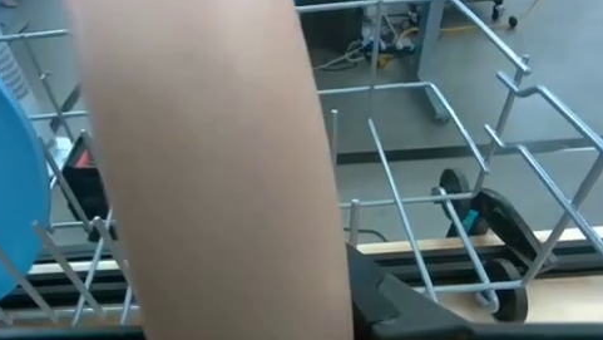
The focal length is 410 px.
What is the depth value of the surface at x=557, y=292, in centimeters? 30.7 cm
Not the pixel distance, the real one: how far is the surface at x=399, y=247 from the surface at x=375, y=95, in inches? 70.4 in
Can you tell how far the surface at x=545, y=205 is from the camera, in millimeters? 1502 mm
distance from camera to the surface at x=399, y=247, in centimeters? 32.4 cm
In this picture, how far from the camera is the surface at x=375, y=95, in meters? 2.038 m
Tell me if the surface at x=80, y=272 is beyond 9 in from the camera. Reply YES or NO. YES
